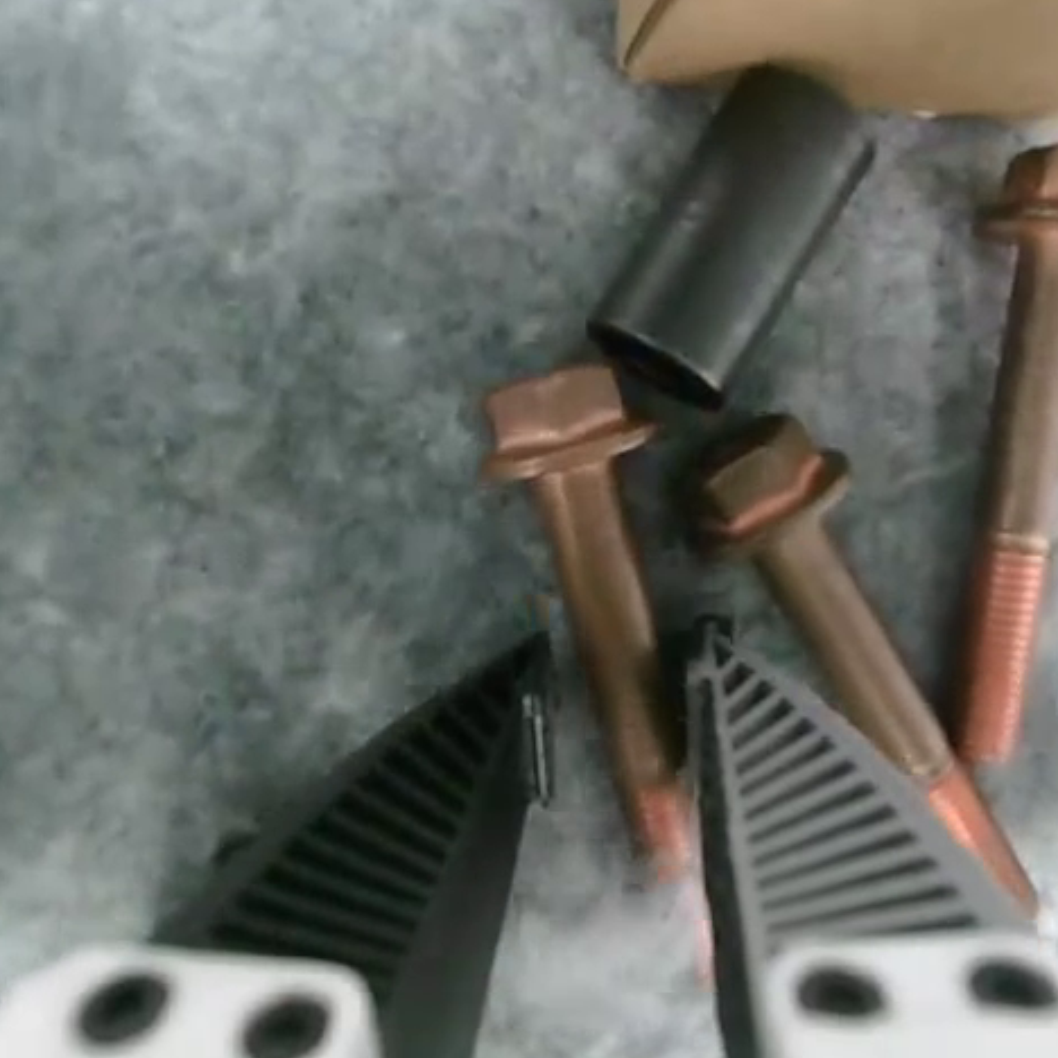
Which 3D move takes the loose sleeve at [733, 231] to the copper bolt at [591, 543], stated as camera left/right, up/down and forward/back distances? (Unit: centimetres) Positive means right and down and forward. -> -1.5, 3.3, 0.4
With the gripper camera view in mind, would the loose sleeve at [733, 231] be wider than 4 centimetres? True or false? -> false
